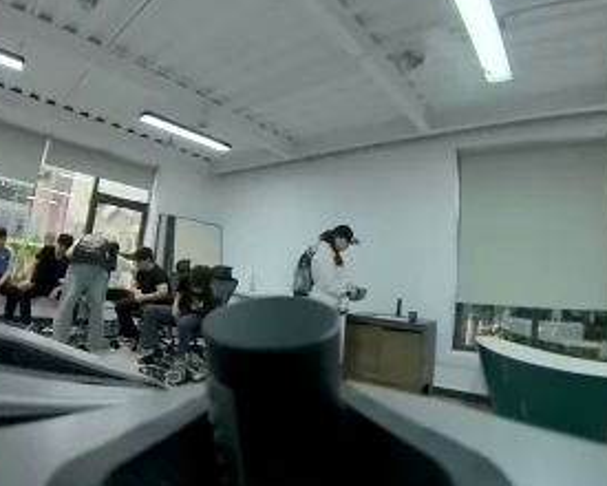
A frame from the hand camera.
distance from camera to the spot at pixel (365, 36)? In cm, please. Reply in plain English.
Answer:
The spot at pixel (365, 36) has a depth from the camera of 220.1 cm.
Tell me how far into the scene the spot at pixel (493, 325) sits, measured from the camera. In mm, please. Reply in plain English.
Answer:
The distance from the camera to the spot at pixel (493, 325) is 3125 mm.
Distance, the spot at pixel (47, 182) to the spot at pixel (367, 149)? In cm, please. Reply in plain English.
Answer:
The spot at pixel (47, 182) and the spot at pixel (367, 149) sit about 437.3 cm from each other.
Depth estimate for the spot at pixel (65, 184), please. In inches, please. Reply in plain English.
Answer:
From where the picture was taken, the spot at pixel (65, 184) is about 158.0 in away.
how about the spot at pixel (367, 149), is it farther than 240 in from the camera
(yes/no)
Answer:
No
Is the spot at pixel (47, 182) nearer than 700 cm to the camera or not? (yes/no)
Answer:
Yes
